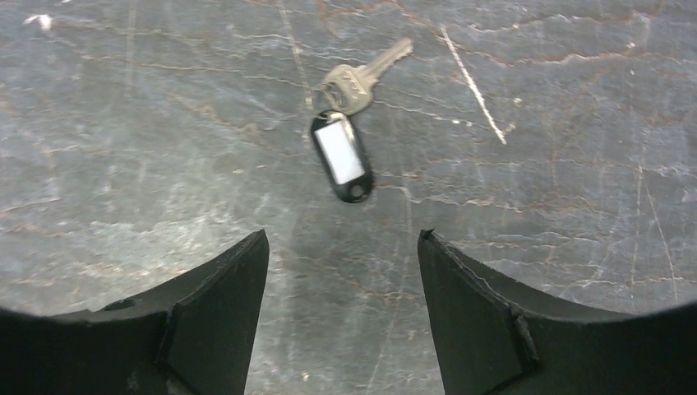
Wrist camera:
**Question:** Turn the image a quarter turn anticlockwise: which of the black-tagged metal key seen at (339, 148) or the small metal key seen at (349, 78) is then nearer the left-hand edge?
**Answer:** The small metal key

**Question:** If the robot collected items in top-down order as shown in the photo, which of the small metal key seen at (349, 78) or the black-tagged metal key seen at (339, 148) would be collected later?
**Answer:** The black-tagged metal key

